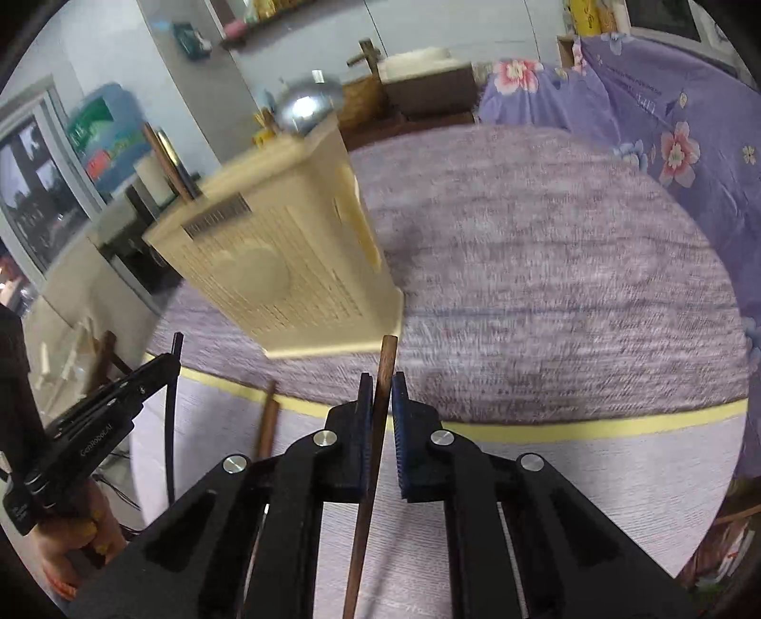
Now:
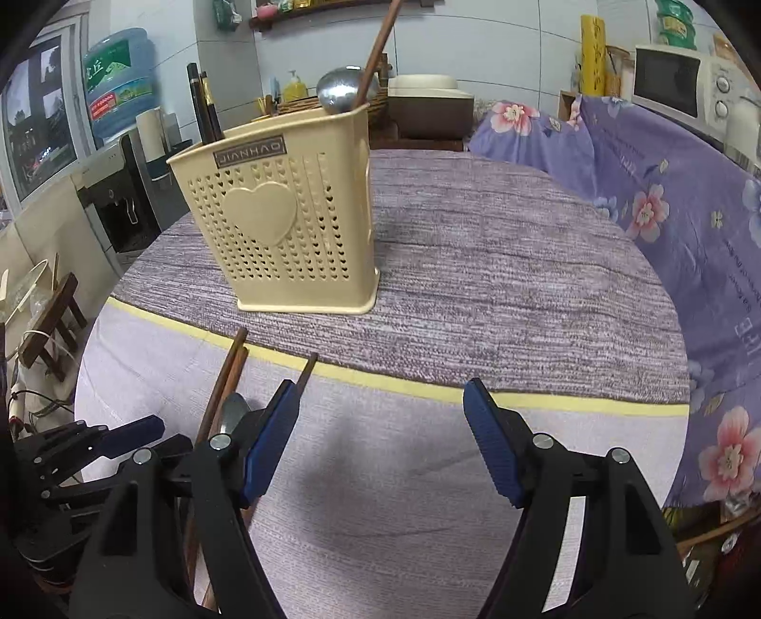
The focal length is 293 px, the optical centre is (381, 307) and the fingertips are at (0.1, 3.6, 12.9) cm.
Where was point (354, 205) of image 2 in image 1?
[343, 246]
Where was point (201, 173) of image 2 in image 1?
[179, 244]
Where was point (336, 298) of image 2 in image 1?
[358, 336]
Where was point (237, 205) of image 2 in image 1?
[224, 269]
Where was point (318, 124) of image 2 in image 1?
[276, 175]
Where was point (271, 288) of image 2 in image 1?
[289, 336]
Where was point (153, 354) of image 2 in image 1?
[193, 412]
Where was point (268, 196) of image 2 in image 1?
[251, 256]
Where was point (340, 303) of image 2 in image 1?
[364, 340]
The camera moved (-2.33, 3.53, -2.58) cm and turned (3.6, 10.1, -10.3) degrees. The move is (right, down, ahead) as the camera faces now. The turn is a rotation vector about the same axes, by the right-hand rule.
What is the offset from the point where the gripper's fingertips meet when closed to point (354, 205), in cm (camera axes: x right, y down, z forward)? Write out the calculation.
In image 1: (343, 246)
Lens distortion: small
Without the rotation = (343, 246) rotated by (-3.6, -10.1, 10.3) degrees = (300, 252)
Disparity in x = 300 - 354 = -54 px
Pixels from centre = 300 - 381 = -81 px
Depth = (focal length × move right - pixels from centre × move ahead) / disparity = (293 × (-2.33) - (-81) × (-2.58)) / (-54) = (-682.69 - 208.98) / (-54) = -891.67 / (-54) = 16.5 cm
Right of the camera ≈ -1.6 cm
Down from the camera ≈ -6.0 cm
Offset = (right, down, depth) - fingertips = (-1.6, -6.0, 16.5) - (0.1, 3.6, 12.9) = (-1.7, -9.6, 3.6) cm
Between the fingers? no
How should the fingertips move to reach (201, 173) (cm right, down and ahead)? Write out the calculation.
In image 1: (179, 244)
Lens distortion: large, but it has little effect on this depth
Without the rotation = (179, 244) rotated by (-3.6, -10.1, 10.3) degrees = (112, 210)
Disparity in x = 112 - 201 = -89 px
Pixels from centre = 112 - 381 = -269 px
Depth = (focal length × move right - pixels from centre × move ahead) / disparity = (293 × (-2.33) - (-269) × (-2.58)) / (-89) = (-682.69 - 694.02) / (-89) = -1376.71 / (-89) = 15.5 cm
Right of the camera ≈ -12.1 cm
Down from the camera ≈ -9.0 cm
Offset = (right, down, depth) - fingertips = (-12.1, -9.0, 15.5) - (0.1, 3.6, 12.9) = (-12.2, -12.6, 2.6) cm
Between the fingers? no
